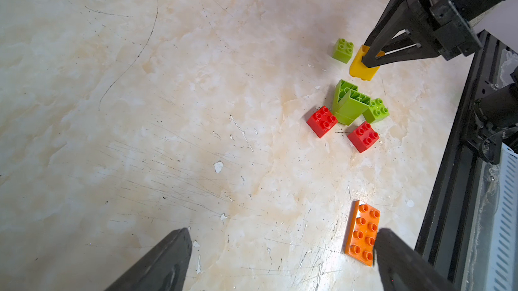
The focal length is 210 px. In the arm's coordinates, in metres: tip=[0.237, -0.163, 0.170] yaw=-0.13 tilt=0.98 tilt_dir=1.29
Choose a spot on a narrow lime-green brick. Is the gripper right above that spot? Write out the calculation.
Narrow lime-green brick: pixel (377, 111)
Spot straight below the gripper: (248, 242)
Offset right in the picture ≈ 0.193 m
Offset up in the picture ≈ 0.173 m
Picture right, in the arm's axes = (cos(yaw), sin(yaw)) = (cos(-0.13), sin(-0.13)) = (0.992, -0.130)
Picture up, in the arm's axes = (-sin(yaw), cos(yaw)) = (0.130, 0.992)
Move = offset right × picture right + offset up × picture up = 0.193 × (0.992, -0.130) + 0.173 × (0.130, 0.992) = (0.214, 0.147) m
New position = tip + move = (0.237, -0.163) + (0.214, 0.147) = (0.451, -0.016) m
Distance to move = √(0.214² + 0.147²) = 0.260 m
Lined up (within 0.02 m)? 0.260 ≥ 0.02, so no
